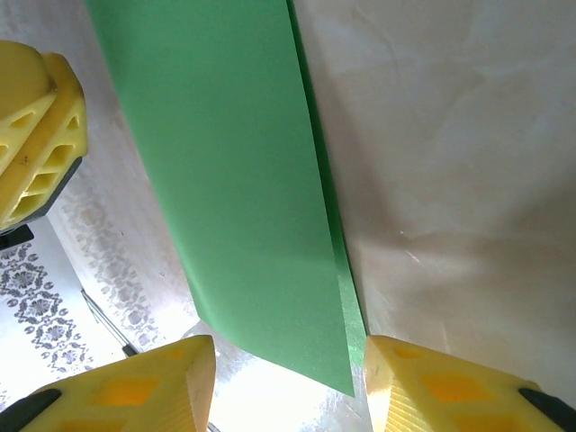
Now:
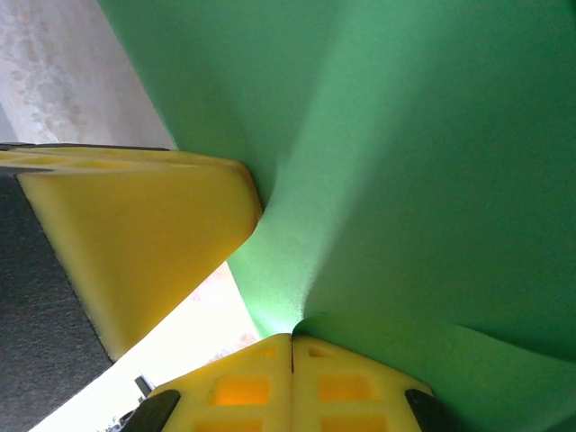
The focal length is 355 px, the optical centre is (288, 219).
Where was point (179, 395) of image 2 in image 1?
on the gripper
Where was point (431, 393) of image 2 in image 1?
on the gripper
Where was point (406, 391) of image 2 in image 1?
on the gripper
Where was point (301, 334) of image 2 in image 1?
on the gripper
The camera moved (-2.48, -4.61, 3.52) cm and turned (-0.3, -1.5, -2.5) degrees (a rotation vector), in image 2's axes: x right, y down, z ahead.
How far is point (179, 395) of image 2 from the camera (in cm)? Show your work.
Match in image 1: it moves with the camera, so can't triangulate
Depth by eye ≈ 6.2 cm
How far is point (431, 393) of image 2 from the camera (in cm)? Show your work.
Match in image 1: it moves with the camera, so can't triangulate
Depth by eye ≈ 6.4 cm
